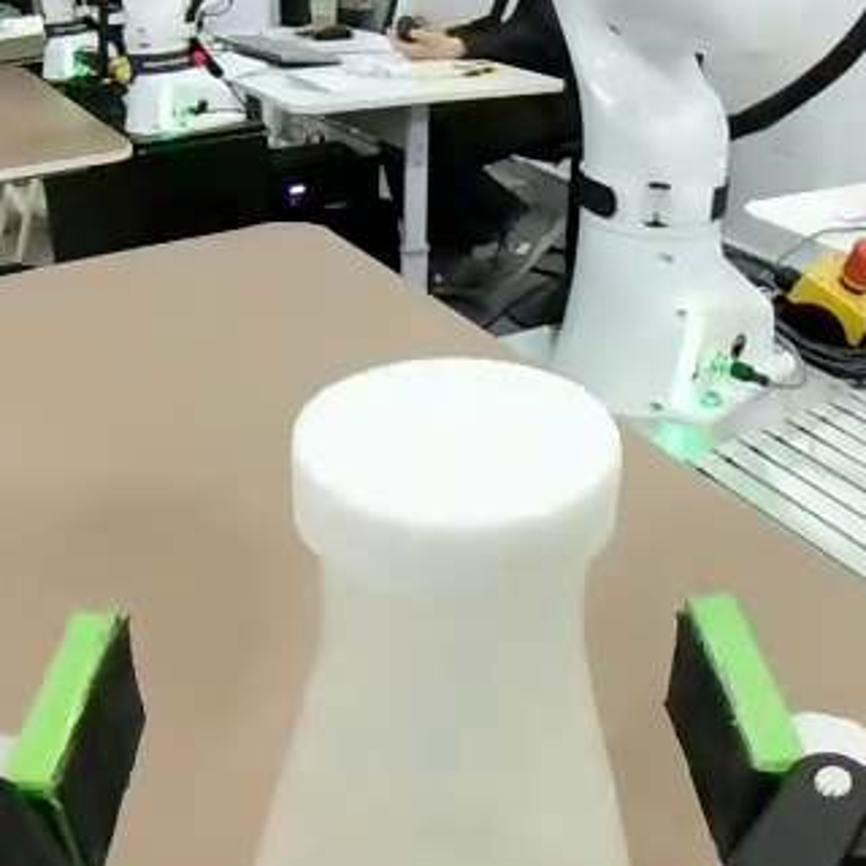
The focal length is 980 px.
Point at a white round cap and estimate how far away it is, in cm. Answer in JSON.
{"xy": [456, 466], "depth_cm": 14.3}
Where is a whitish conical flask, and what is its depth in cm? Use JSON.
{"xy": [445, 818], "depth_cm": 15.5}
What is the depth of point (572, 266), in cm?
77.6
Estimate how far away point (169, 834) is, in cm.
26.8
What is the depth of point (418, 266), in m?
2.05
